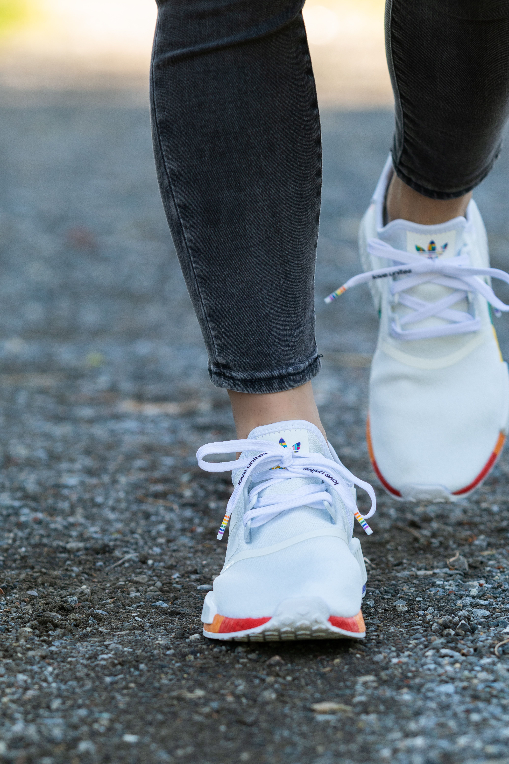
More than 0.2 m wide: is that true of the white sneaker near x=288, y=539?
No.
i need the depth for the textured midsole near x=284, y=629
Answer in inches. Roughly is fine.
28
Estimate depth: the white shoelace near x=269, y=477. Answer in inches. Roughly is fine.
31
